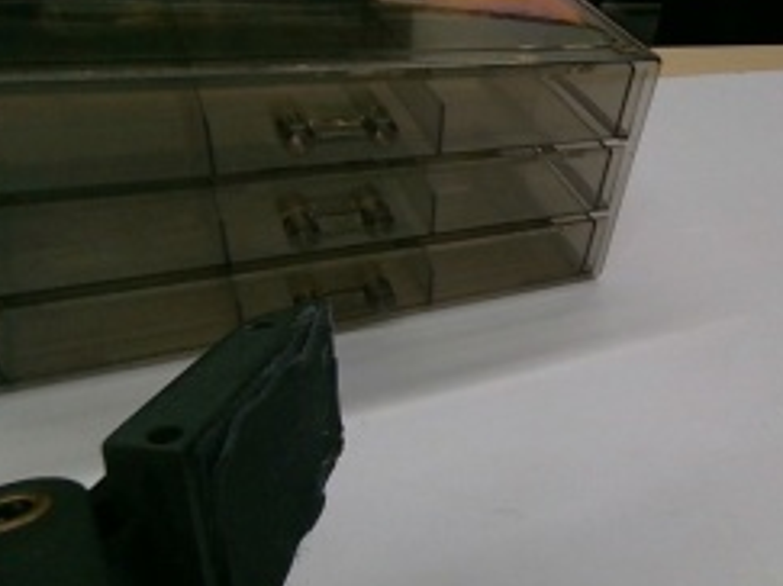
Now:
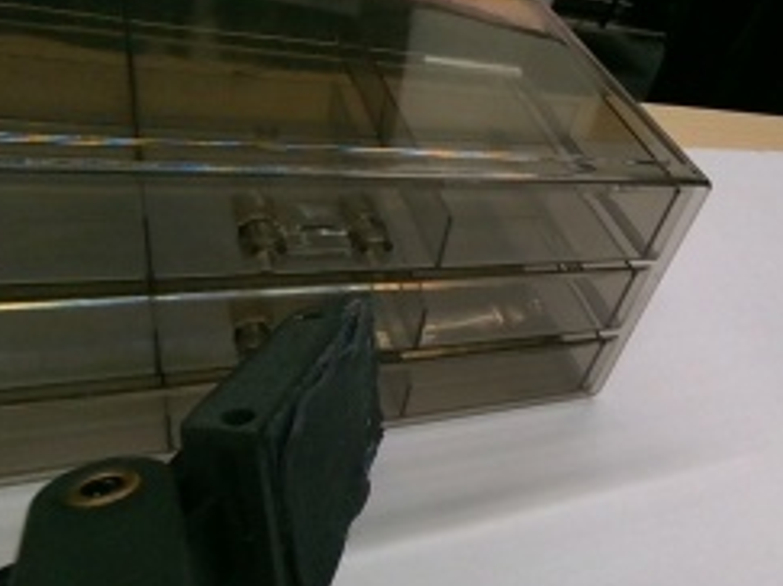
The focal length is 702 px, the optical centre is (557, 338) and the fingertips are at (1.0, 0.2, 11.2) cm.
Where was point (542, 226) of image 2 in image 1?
[521, 110]
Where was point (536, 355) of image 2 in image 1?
[536, 238]
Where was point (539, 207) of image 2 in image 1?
[514, 92]
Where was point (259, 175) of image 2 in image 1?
[276, 75]
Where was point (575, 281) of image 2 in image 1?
[554, 163]
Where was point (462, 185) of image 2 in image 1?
[445, 74]
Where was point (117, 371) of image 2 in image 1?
[195, 262]
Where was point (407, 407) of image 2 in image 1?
[433, 293]
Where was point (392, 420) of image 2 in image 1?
[422, 306]
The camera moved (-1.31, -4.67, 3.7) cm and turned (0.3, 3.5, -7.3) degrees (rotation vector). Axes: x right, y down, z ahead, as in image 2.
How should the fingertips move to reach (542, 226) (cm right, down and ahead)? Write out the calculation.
Same point in image 1: (521, 110)
Lens distortion: small
With the camera's turn undone = (521, 110) rotated by (-0.3, -3.5, 7.3) degrees = (507, 108)
Shift in y = 108 - 226 = -118 px
Pixels from centre = 108 - 338 = -230 px
Depth = (focal length · move down - pixels from centre · move ahead) / shift = (702 · (-4.67) - (-230) · 3.7) / (-118) = (-3278.34 - (-851)) / (-118) = -2427.34 / (-118) = 20.6 cm
Right of the camera = (x - centre x) · depth / focal length = (542 - 557) · 20.6 / 702 = -0.4 cm
Down from the camera = (y - centre y) · depth / focal length = (226 - 338) · 20.6 / 702 = -3.3 cm
From the fingertips = (right, down, depth) - fingertips = (-0.4, -3.3, 20.6) - (1.0, 0.2, 11.2) = (-1.4, -3.5, 9.4) cm
Is that point where the fingertips would close? no
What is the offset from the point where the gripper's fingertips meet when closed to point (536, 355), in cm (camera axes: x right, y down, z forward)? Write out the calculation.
Same point in image 1: (536, 238)
Lens distortion: small
With the camera's turn undone = (536, 238) rotated by (-0.3, -3.5, 7.3) degrees = (506, 237)
Shift in y = 237 - 355 = -118 px
Pixels from centre = 237 - 338 = -101 px
Depth = (focal length · move down - pixels from centre · move ahead) / shift = (702 · (-4.67) - (-101) · 3.7) / (-118) = (-3278.34 - (-373.7)) / (-118) = -2904.64 / (-118) = 24.6 cm
Right of the camera = (x - centre x) · depth / focal length = (536 - 557) · 24.6 / 702 = -0.7 cm
Down from the camera = (y - centre y) · depth / focal length = (355 - 338) · 24.6 / 702 = 0.6 cm
From the fingertips = (right, down, depth) - fingertips = (-0.7, 0.6, 24.6) - (1.0, 0.2, 11.2) = (-1.7, 0.4, 13.4) cm
Is that point where the fingertips would close? no
